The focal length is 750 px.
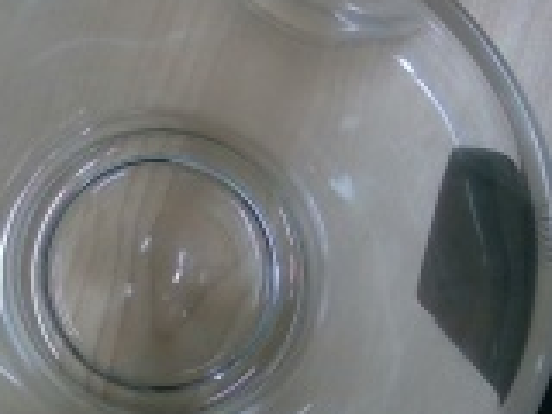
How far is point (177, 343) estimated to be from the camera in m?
0.15

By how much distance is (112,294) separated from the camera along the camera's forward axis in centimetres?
14.8

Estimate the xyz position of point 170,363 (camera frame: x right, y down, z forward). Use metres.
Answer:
(-0.021, 0.031, 0.147)

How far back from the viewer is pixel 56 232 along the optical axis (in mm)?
147

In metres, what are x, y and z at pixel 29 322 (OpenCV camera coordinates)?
(-0.048, 0.023, 0.143)

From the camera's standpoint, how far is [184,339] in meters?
0.15

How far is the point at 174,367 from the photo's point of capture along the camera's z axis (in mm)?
147

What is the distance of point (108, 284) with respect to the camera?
0.15m

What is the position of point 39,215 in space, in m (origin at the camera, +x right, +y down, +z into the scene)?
(-0.047, 0.002, 0.144)

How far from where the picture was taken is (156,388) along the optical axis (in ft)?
0.48

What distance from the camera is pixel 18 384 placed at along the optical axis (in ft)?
0.45

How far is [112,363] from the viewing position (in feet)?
0.48
